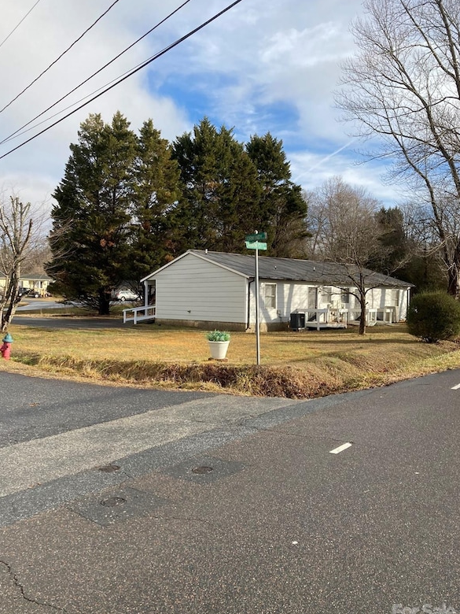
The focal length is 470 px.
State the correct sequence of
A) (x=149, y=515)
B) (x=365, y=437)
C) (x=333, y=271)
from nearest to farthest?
(x=149, y=515)
(x=365, y=437)
(x=333, y=271)

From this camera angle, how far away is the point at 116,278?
3409 cm

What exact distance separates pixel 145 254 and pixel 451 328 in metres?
22.2

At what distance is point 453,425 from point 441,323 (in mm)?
10122

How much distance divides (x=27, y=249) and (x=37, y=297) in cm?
5609

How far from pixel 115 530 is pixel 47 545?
0.46m

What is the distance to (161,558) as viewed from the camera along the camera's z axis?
2.95 m

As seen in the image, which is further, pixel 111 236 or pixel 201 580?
pixel 111 236

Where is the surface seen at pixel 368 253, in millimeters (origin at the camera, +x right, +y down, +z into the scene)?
(6807, -2651, 23527)

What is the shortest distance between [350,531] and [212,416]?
12.0 ft

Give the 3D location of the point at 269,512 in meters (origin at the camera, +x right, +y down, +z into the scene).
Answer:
(0.30, 1.57, 3.60)

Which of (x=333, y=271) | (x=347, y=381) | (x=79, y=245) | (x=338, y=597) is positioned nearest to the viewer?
(x=338, y=597)

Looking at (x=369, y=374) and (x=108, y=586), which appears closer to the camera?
(x=108, y=586)

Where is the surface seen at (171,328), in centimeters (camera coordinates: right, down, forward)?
(-299, 109, 2395)

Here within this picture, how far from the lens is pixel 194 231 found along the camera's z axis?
36679 mm

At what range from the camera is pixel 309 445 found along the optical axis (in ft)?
17.7

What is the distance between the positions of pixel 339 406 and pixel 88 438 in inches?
155

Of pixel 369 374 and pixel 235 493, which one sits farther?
pixel 369 374

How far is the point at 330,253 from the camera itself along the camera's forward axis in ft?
87.3

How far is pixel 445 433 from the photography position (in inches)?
234

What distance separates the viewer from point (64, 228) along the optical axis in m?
19.6

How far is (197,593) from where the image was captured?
2590mm

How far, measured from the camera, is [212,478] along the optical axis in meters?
4.32
